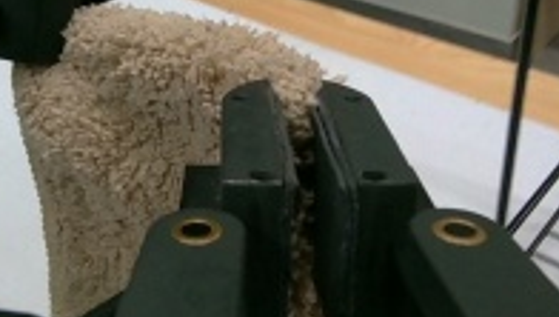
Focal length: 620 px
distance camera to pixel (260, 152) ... 8.5 cm
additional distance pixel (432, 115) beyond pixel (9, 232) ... 6.6 cm
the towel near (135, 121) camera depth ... 15.3 cm
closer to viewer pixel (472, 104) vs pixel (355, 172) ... pixel (355, 172)
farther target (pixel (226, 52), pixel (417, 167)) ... pixel (417, 167)
